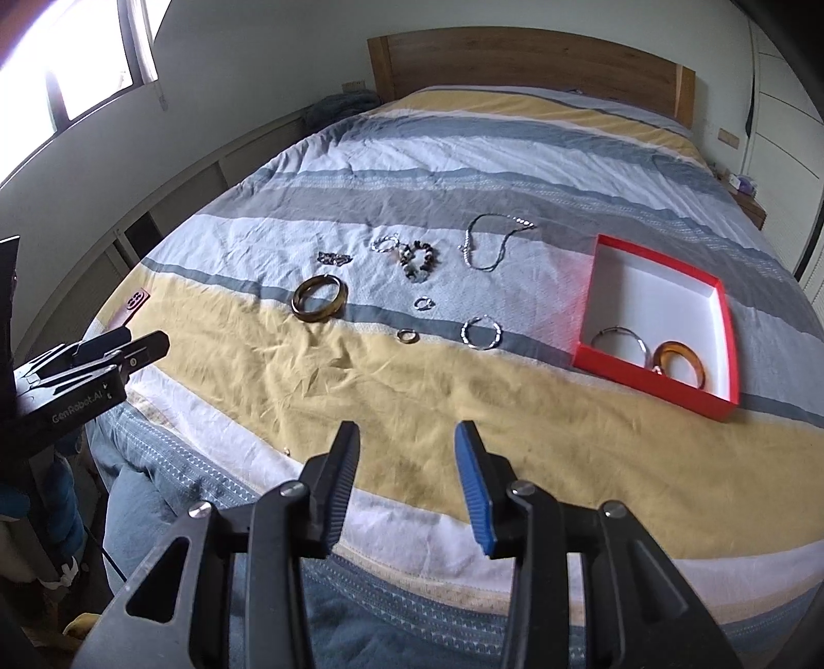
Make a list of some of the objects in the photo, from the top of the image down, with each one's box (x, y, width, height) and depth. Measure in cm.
brown bangle: [291, 274, 57, 48], 37.7 cm
silver ring: [414, 295, 22, 16], 36.5 cm
silver ring: [396, 329, 24, 15], 33.7 cm

